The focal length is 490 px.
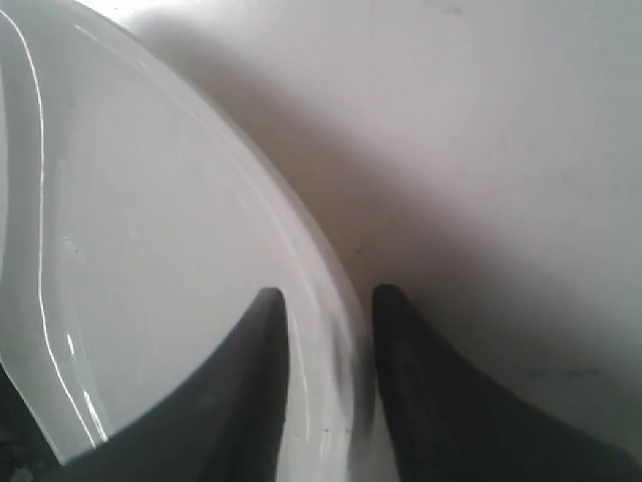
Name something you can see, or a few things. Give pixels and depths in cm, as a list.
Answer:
- large white rounded-square plate [151,252]: 19.4 cm

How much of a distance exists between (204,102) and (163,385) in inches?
4.38

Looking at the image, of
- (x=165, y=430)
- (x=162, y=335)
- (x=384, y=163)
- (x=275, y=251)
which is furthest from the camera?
(x=162, y=335)

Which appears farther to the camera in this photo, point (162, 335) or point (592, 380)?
point (162, 335)

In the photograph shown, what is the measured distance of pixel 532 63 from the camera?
9.8 cm

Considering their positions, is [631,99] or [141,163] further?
[141,163]

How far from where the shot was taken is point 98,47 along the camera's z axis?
0.683ft

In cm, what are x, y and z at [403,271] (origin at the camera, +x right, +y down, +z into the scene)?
(2.0, 1.3, 11.9)

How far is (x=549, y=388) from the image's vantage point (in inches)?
3.93

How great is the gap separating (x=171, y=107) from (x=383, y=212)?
10.0 cm

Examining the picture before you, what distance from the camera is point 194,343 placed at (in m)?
0.18

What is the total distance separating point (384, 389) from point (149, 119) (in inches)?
5.38

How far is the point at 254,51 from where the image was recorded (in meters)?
0.15

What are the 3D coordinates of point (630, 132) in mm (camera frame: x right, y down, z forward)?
(55, -15, 88)

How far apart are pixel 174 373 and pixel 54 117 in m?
0.14

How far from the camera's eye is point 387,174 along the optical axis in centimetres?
12.1

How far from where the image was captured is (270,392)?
0.351ft

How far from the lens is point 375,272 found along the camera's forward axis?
12.4 cm
